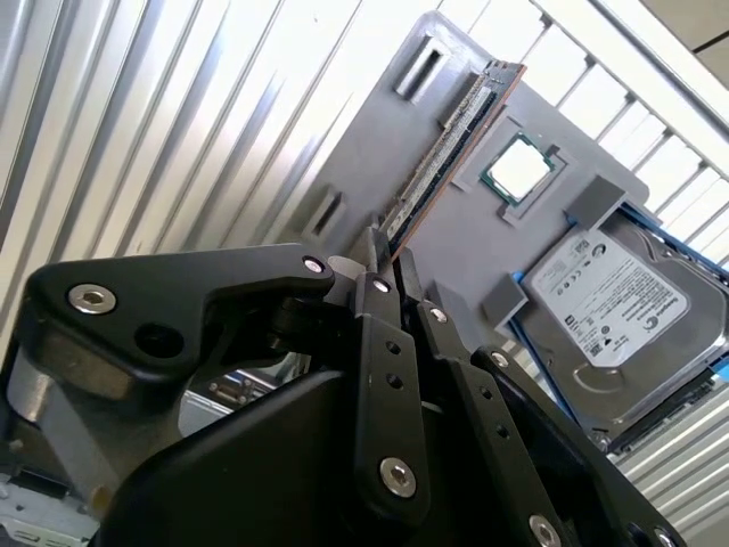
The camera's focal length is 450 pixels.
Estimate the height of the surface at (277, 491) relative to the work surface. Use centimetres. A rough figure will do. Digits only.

27

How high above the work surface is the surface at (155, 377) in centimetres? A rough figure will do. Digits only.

26

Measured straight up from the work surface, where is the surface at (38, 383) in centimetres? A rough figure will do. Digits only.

26

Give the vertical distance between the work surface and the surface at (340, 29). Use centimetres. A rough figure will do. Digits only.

0

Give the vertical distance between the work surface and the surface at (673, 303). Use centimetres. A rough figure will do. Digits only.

11

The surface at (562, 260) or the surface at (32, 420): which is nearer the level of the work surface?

surface at (562, 260)

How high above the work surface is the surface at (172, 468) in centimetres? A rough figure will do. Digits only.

27

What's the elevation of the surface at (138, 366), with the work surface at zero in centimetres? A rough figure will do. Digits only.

26

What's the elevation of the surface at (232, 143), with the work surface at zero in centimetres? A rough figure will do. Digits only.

0

